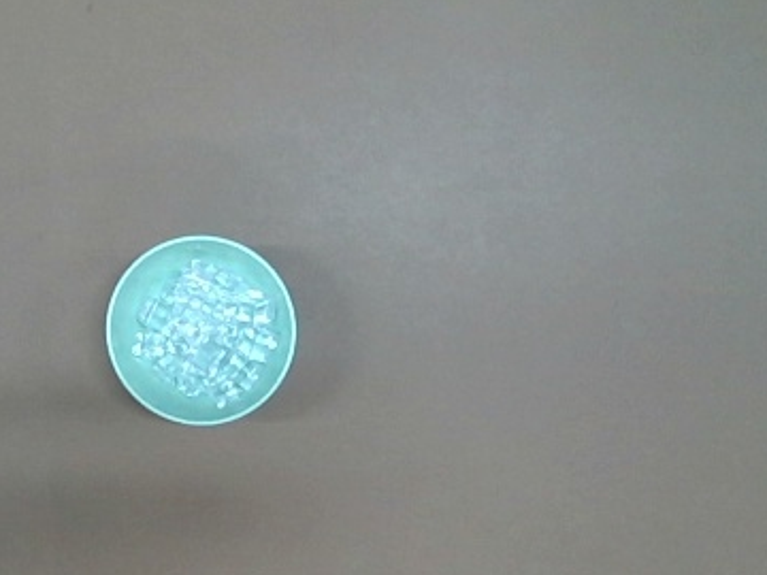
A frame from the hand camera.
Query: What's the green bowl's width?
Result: Approx. 5.4in
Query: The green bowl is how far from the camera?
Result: Approx. 24.0in
